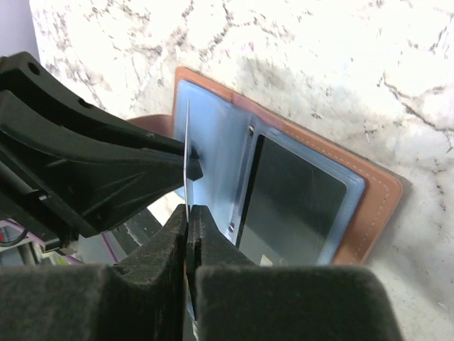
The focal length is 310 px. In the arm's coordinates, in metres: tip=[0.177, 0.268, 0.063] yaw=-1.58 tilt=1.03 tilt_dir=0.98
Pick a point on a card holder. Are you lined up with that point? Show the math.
Card holder: at (380, 197)
Where the gripper would land if lowered vertically: (256, 187)
Gap right in the image ~ 0.064 m
Gap up in the image ~ 0.020 m (measured in the arm's xy plane; from this camera angle, the point appears below the landing spot)
Image right, in the arm's axes = (cos(yaw), sin(yaw)) = (cos(-1.58), sin(-1.58)) = (-0.009, -1.000)
Image up, in the arm's axes = (-sin(yaw), cos(yaw)) = (1.000, -0.009)
Move = gap right * image right + gap up * image up = 0.064 * (-0.009, -1.000) + 0.020 * (1.000, -0.009) = (0.019, -0.064) m
Goal = tip + move = (0.177, 0.268) + (0.019, -0.064) = (0.196, 0.204) m
Distance to move = sqrt(0.019**2 + (-0.064)**2) = 0.067 m
Lined up (within 0.02 m)? 0.067 >= 0.02, so no
